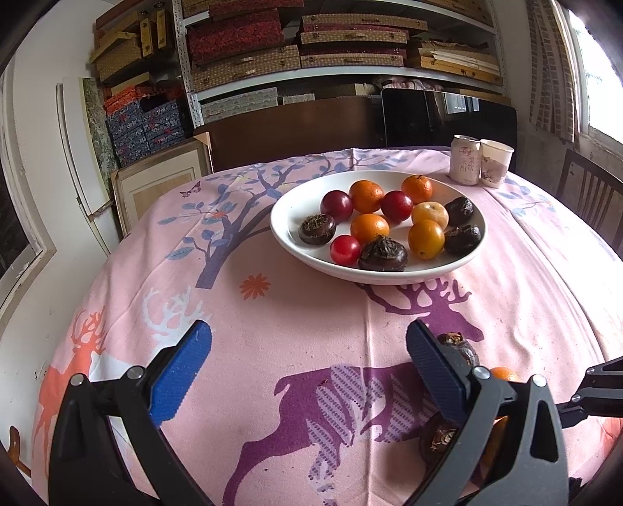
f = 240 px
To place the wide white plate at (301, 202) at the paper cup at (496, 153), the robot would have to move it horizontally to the right in the image.
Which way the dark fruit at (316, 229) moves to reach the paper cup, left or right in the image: right.
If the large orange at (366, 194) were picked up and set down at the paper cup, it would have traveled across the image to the right.
